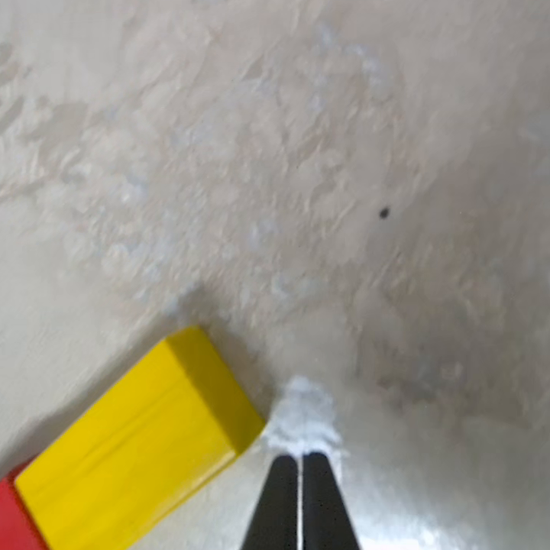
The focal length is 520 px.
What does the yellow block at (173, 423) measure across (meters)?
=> 0.028 meters
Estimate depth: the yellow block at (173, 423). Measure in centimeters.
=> 11.4 centimeters
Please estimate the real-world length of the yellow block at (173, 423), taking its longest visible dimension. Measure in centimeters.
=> 6.1 centimeters
